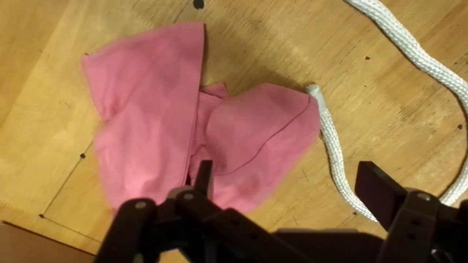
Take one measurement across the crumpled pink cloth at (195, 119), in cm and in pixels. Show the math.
True span ≈ 21.5 cm
Edges: (96, 134), (317, 102)
Span in the image = √((317 - 96)² + (134 - 102)²) = 223 px
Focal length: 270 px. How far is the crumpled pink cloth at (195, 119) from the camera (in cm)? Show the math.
Distance from the camera = focal length × true span / span in the image = 270 × 21.5 / 223 = 26.0 cm
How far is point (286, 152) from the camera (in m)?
0.262
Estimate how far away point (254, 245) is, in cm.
8.0
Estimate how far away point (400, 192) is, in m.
0.125
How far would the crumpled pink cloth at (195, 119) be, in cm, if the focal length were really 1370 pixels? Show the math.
Distance from the camera = focal length × true span / span in the image = 1370 × 21.5 / 223 = 132.1 cm
